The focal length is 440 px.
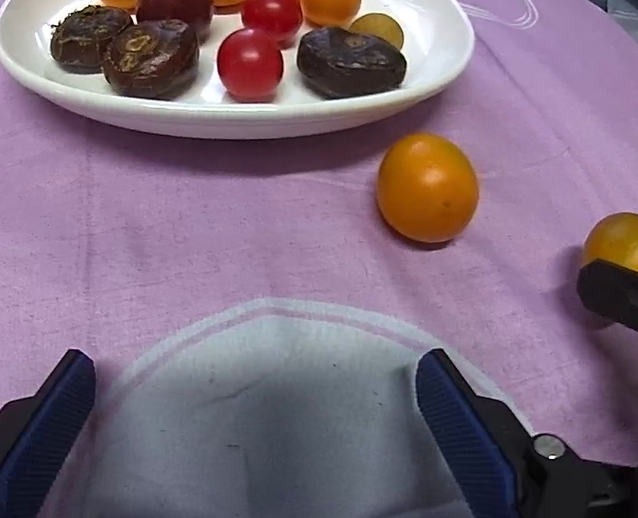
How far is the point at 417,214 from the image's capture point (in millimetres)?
144

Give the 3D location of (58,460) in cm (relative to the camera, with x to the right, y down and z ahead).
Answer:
(-5.8, 4.8, 8.2)

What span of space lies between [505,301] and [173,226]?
0.402 ft

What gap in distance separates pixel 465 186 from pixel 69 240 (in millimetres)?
137

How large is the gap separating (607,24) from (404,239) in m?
0.416

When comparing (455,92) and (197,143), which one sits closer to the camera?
(197,143)

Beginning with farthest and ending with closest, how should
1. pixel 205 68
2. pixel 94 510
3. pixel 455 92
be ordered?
pixel 455 92 > pixel 205 68 > pixel 94 510

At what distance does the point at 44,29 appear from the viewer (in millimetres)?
183

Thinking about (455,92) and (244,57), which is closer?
(244,57)

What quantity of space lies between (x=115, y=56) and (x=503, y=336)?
18.4cm

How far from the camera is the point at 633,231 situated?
0.132 m

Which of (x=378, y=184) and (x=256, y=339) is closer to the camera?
(x=256, y=339)

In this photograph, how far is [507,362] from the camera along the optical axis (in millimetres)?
141

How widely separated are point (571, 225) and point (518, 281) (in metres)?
0.052

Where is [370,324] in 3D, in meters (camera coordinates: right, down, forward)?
(0.017, 0.021, 0.140)

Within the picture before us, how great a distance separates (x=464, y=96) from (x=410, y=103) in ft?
0.281

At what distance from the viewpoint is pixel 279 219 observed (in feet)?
0.509

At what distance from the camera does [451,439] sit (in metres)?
0.097

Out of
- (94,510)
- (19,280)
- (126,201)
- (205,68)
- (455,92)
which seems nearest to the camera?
(94,510)

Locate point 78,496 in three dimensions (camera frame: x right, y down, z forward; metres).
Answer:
(-0.063, 0.067, 0.095)

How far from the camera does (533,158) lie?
20.4 centimetres

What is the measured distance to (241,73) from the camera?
0.161 m

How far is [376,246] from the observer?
156mm
